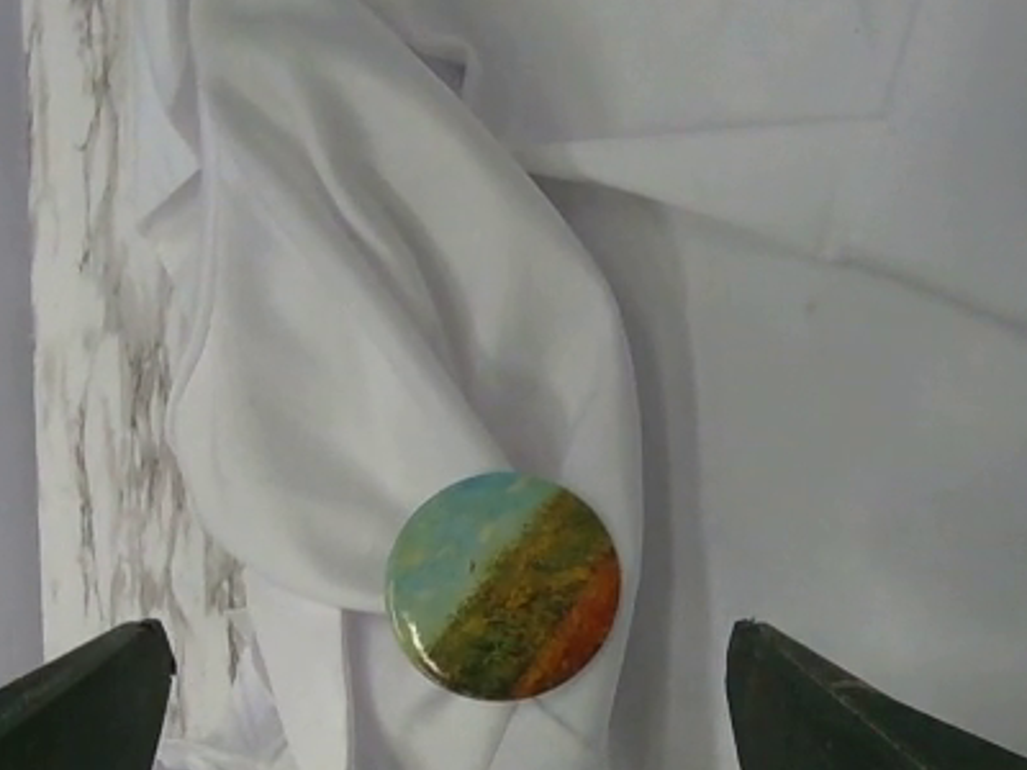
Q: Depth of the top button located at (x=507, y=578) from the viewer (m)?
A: 0.184 m
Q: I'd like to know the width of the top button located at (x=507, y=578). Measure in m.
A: 0.043 m
